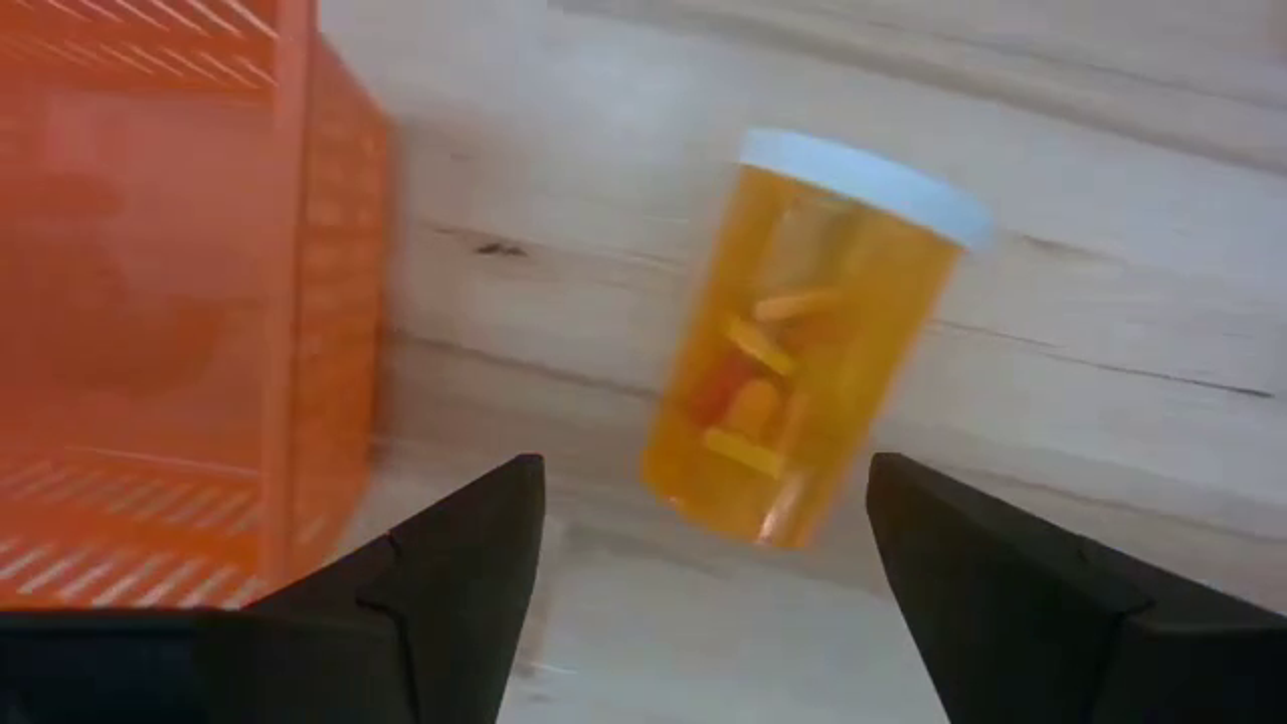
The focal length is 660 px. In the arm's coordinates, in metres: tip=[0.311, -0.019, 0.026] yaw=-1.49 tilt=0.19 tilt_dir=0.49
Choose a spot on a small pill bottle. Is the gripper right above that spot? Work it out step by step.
Small pill bottle: at (815, 342)
Going straight down, the gripper lands at: (705, 430)
Error right in the picture ≈ 0.023 m
Error up in the picture ≈ 0.018 m
Picture right, in the arm's axes = (cos(yaw), sin(yaw)) = (cos(-1.49), sin(-1.49)) = (0.081, -0.997)
Picture up, in the arm's axes = (-sin(yaw), cos(yaw)) = (0.997, 0.081)
Move = error right · picture right + error up · picture up = 0.023 · (0.081, -0.997) + 0.018 · (0.997, 0.081) = (0.020, -0.021) m
New position = tip + move = (0.311, -0.019) + (0.020, -0.021) = (0.331, -0.040) m
Distance to move = √(0.020² + (-0.021)²) = 0.029 m
Lined up (within 0.02 m)? 0.029 ≥ 0.02, so no
